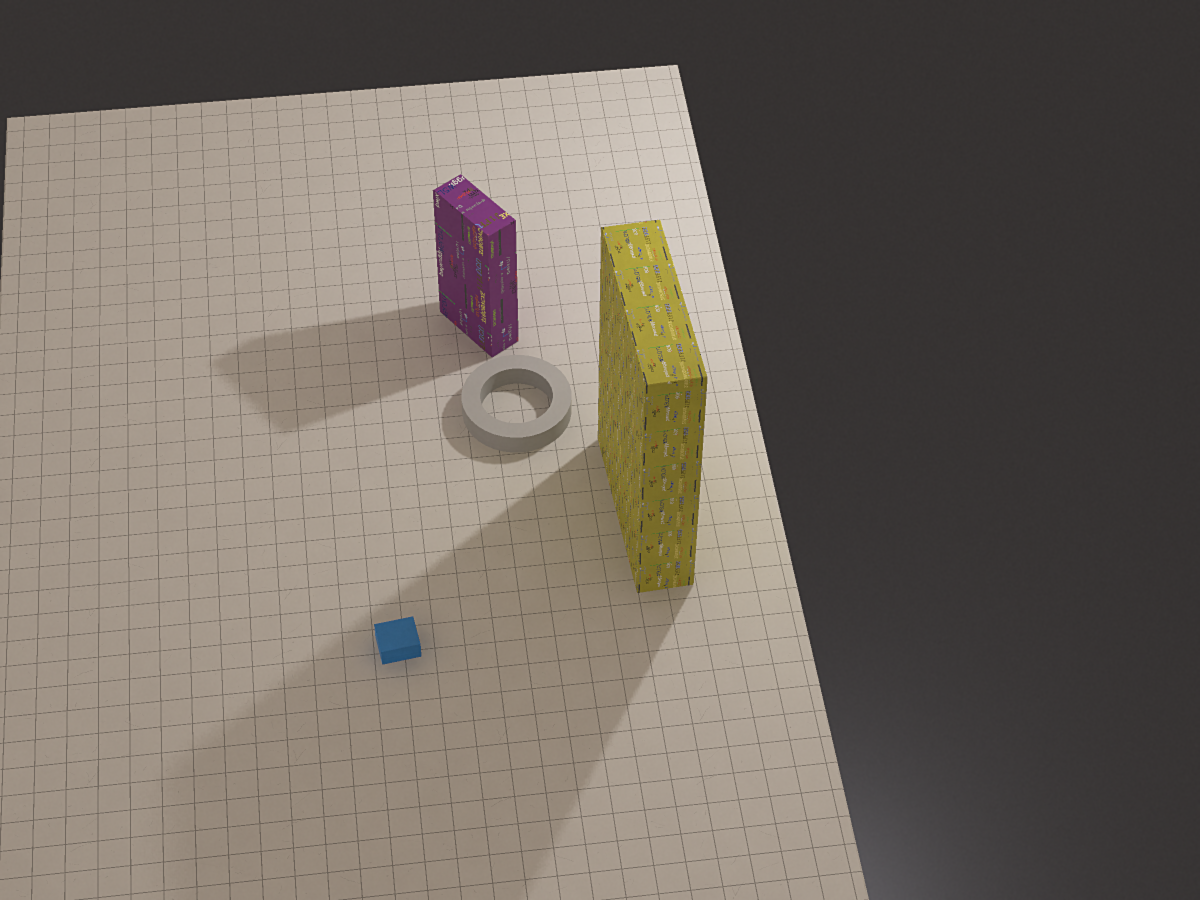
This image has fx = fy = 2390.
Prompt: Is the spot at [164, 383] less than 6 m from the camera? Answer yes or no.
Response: Yes.

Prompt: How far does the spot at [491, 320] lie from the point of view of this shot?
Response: 2.5 m.

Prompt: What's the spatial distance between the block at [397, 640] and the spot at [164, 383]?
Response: 0.4 m.

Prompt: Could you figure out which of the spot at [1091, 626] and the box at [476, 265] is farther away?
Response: The spot at [1091, 626].

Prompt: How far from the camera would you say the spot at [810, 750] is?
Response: 2.2 m.

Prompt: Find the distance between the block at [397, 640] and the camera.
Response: 2.3 m.

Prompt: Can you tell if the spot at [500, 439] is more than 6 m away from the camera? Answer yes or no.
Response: No.

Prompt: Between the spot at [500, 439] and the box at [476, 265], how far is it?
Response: 0.2 m.

